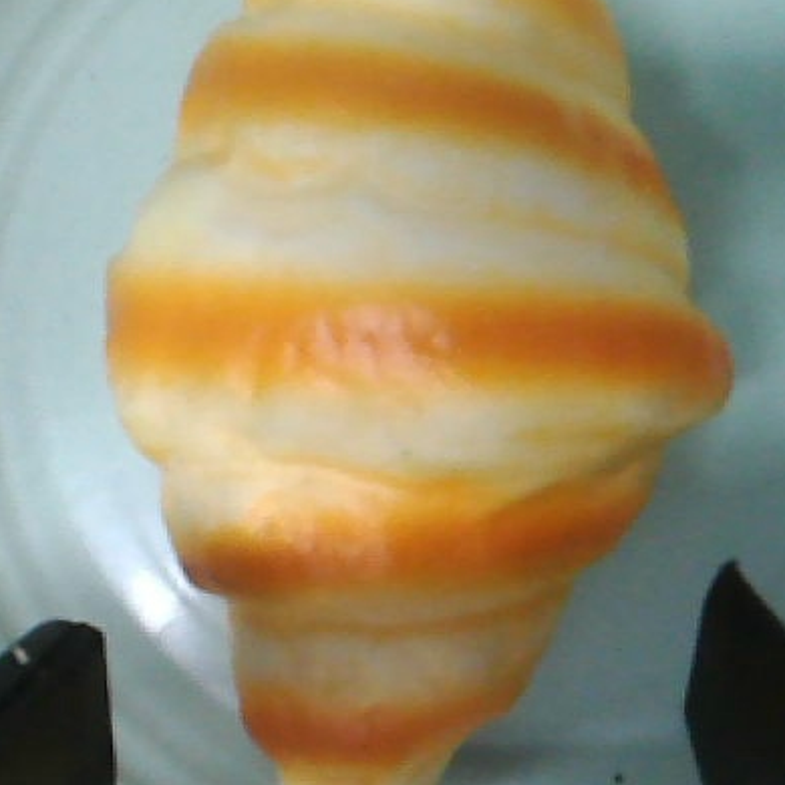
> Alignment to the bread, two components please: lateral and vertical.
0.1 centimeters right and 3.9 centimeters up in the tool frame.
> Tell me the along-axis distance from the gripper's tips to the bread.
0.5 centimeters along the approach axis.
